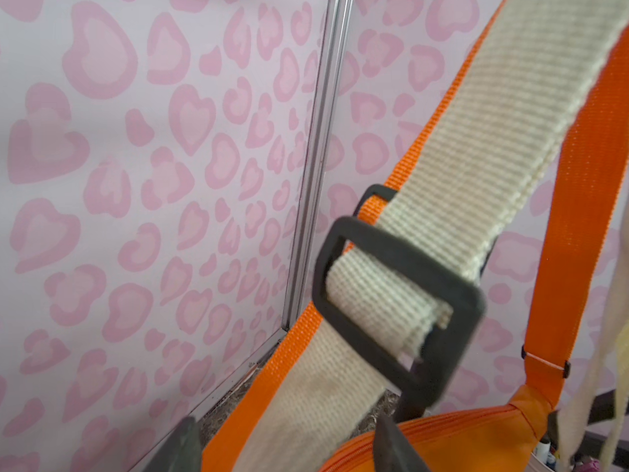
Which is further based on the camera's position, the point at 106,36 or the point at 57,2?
the point at 106,36

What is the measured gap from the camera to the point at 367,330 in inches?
3.08

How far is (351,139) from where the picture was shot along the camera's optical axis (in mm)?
638

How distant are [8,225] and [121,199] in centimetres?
10.2

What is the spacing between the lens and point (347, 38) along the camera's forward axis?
592mm

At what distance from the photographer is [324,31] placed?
57.7cm

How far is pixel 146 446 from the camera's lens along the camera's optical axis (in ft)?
1.620

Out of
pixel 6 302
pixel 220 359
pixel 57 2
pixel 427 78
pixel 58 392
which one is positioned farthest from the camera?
pixel 220 359

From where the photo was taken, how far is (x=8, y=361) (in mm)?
288

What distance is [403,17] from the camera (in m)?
0.550

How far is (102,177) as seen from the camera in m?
0.320

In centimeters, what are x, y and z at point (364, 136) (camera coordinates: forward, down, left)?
(62.7, -17.0, -8.9)

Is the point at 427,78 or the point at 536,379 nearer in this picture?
the point at 536,379

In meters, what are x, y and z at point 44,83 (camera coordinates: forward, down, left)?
(0.258, -0.117, 0.221)

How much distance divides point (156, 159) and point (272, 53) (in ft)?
0.767

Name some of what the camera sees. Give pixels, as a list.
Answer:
- orange strap [283, 353]
- cream strap [334, 393]

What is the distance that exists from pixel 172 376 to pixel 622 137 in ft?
1.815

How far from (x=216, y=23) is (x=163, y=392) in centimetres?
48.6
